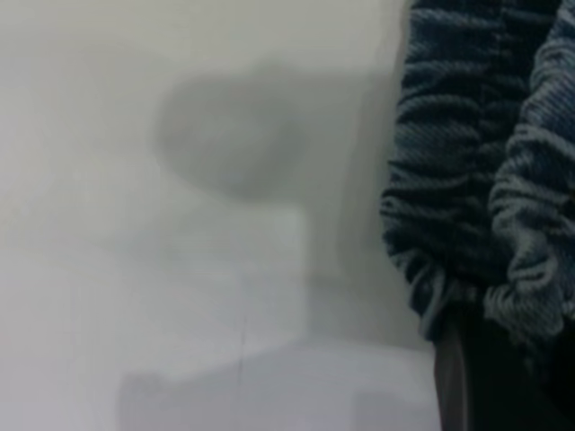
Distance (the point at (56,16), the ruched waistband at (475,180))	9.7 centimeters
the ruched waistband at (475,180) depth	10.9 centimeters
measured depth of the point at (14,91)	12.6 centimeters
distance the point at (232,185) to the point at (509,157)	5.9 centimeters
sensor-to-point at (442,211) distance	11.1 centimeters
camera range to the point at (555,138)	10.0 centimeters
